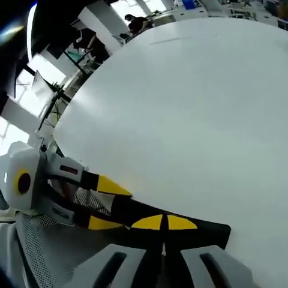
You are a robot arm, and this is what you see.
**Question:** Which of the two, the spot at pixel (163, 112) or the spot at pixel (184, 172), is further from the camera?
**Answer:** The spot at pixel (163, 112)

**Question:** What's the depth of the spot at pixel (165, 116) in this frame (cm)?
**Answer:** 19.5 cm

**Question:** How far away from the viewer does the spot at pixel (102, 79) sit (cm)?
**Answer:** 48.3 cm

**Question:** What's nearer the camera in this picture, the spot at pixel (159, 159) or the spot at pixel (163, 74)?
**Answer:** The spot at pixel (159, 159)

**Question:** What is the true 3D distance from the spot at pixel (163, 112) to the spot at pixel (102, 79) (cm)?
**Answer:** 42.3 cm

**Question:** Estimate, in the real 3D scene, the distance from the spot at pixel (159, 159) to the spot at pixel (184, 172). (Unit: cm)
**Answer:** 4.0 cm

